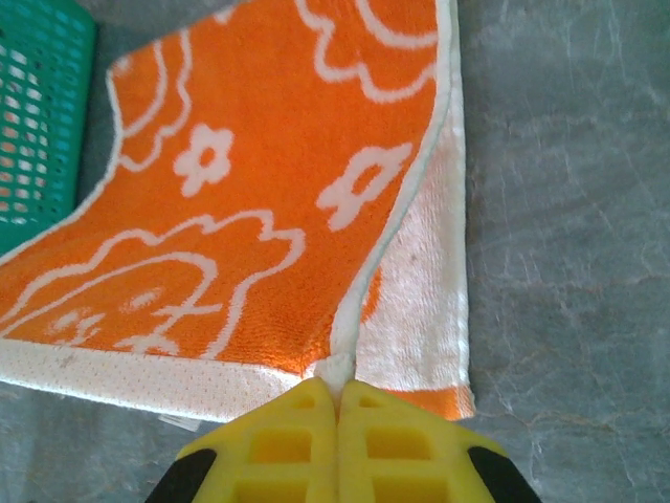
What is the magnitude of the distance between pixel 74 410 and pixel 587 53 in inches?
16.99

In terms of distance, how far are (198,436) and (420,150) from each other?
23.1 centimetres

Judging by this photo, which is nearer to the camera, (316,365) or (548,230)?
(316,365)

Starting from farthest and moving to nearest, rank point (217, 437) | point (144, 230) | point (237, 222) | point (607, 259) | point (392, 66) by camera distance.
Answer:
point (144, 230)
point (237, 222)
point (392, 66)
point (607, 259)
point (217, 437)

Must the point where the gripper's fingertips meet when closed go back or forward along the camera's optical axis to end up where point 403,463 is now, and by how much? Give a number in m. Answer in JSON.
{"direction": "back", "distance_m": 0.033}

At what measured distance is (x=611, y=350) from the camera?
160 millimetres

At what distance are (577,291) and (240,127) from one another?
19.8 cm

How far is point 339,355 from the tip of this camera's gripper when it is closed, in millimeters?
10

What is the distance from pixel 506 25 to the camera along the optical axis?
0.598 ft

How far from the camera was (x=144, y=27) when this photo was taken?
0.312 m

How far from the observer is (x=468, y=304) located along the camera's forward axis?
0.615 feet

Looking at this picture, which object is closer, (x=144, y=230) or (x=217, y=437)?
(x=217, y=437)

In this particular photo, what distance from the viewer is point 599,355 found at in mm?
162

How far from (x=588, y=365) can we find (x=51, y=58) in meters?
0.400

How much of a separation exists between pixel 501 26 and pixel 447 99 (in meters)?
0.040

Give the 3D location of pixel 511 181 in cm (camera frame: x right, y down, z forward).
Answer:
(7.6, -2.9, 18.0)

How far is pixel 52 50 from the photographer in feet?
1.012

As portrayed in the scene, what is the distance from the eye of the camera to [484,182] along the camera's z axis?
0.609ft

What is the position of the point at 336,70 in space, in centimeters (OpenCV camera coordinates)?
(-0.1, -9.3, 21.5)

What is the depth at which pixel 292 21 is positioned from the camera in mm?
230

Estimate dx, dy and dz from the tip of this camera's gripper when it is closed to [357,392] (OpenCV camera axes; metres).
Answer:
(0.003, -0.006, -0.010)

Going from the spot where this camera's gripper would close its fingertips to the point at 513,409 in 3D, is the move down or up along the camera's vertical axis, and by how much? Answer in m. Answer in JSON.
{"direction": "down", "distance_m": 0.035}

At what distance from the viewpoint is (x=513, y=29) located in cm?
18.1

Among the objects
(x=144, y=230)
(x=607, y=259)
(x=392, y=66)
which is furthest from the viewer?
(x=144, y=230)

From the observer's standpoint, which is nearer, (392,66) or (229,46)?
(392,66)

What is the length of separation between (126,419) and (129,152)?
0.661ft

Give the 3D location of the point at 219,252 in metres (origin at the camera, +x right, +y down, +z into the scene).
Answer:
(-0.061, 0.002, 0.208)
